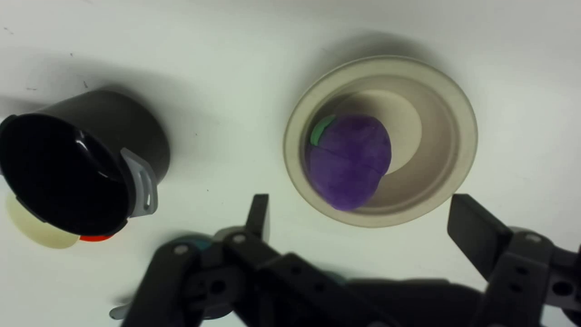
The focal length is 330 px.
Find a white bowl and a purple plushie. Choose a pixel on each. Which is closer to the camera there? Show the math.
White bowl: pixel (390, 87), depth ≈ 28.0 cm
Purple plushie: pixel (350, 146), depth ≈ 25.2 cm
Compare the depths: 25.2 < 28.0
Closer to the camera: purple plushie
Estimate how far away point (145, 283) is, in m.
0.094
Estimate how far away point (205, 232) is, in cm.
39.7
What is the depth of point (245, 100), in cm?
31.0
